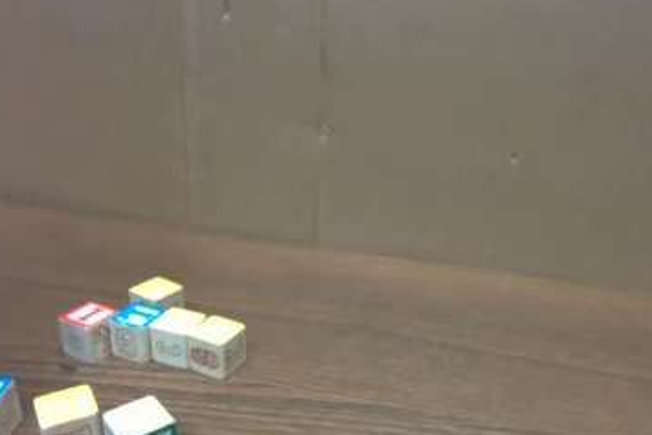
- Do you know how wide the white-and-red printed wooden cube at (85, 331) is?
- ~3.3 cm
- Tell me how far into the scene the white-and-red printed wooden cube at (85, 331) sits, measured from the camera.
- ~41.5 cm
